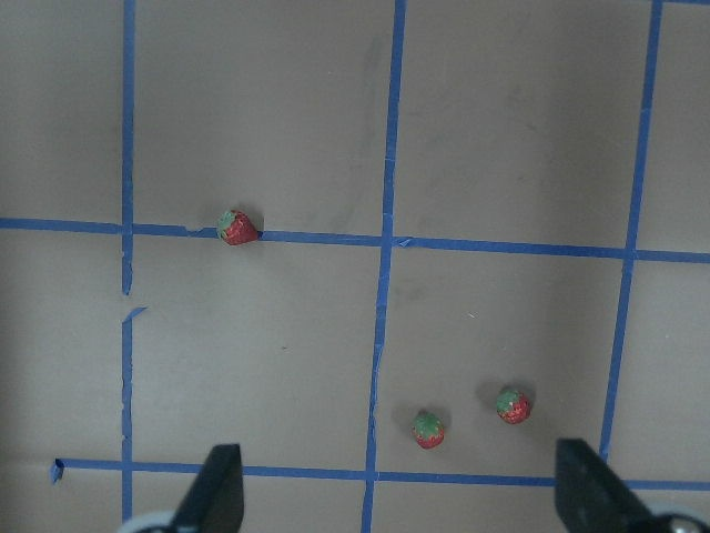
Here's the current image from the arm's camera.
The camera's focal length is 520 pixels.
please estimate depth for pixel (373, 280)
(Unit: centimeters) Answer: 49.5 centimeters
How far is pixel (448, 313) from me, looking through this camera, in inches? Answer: 19.7 inches
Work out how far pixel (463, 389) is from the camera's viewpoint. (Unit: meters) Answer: 0.512 meters
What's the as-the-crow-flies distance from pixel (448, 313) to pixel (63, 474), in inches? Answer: 16.4 inches
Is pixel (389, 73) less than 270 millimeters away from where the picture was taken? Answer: No
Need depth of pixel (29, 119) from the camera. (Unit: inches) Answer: 18.4 inches
